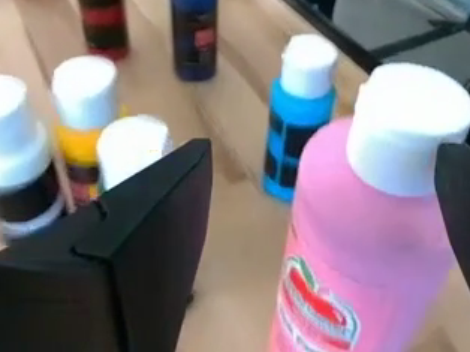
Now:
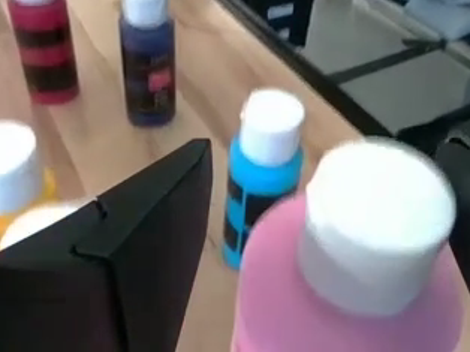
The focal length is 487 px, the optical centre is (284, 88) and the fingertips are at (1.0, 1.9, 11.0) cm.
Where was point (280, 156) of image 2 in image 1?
[317, 90]
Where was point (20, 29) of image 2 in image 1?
out of view
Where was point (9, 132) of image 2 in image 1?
[94, 63]
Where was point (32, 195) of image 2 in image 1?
[113, 113]
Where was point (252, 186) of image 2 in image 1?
[292, 118]
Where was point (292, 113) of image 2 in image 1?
[326, 53]
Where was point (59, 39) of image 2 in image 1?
[115, 2]
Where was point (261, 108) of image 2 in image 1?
[299, 49]
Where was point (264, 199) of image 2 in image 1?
[304, 131]
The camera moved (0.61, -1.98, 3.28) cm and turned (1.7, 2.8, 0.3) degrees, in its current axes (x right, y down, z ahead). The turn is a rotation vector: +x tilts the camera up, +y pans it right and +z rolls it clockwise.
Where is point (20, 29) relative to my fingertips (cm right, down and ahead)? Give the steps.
Match in image 1: out of view, so can't triangulate
Depth by eye: about 30.2 cm
Right of the camera: about -16.6 cm
Down from the camera: about -3.7 cm
From the fingertips = (right, down, depth) - fingertips = (-16.6, -3.7, 30.2) - (1.0, 1.9, 11.0) = (-17.6, -5.6, 19.2) cm
Between the fingers? no
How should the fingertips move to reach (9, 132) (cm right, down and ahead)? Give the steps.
Match in image 1: (94, 63)
Lens distortion: small
Without the rotation = (94, 63) rotated by (-1.7, -2.8, -0.3) degrees = (66, 78)
Disparity in x = 66 - 9 = 57 px
Pixels from centre = 66 - 284 = -218 px
Depth = (focal length * move right - pixels from centre * move ahead) / disparity = (487 * 0.61 - (-218) * 3.28) / 57 = (297.07 - (-715.04)) / 57 = 1012.11 / 57 = 17.8 cm
Right of the camera = (x - centre x) * depth / focal length = (9 - 284) * 17.8 / 487 = -10.1 cm
Down from the camera = (y - centre y) * depth / focal length = (132 - 88) * 17.8 / 487 = 1.6 cm
From the fingertips = (right, down, depth) - fingertips = (-10.1, 1.6, 17.8) - (1.0, 1.9, 11.0) = (-11.1, -0.3, 6.8) cm
Between the fingers? no
